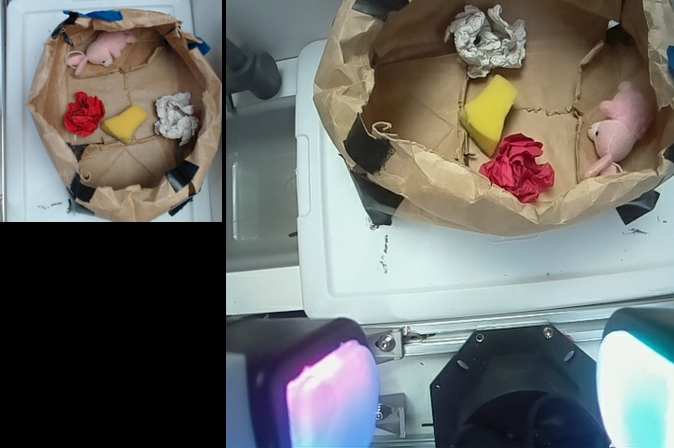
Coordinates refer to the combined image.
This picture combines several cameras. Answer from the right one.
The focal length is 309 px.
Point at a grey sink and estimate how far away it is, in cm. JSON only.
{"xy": [244, 200], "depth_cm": 31.5}
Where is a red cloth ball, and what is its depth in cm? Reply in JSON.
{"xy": [519, 167], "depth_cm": 24.5}
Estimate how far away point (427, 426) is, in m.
0.277
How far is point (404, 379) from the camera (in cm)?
28.1
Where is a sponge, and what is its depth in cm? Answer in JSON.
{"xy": [489, 112], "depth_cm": 26.4}
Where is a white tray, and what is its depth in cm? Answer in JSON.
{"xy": [511, 266], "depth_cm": 28.9}
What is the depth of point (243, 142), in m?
0.320
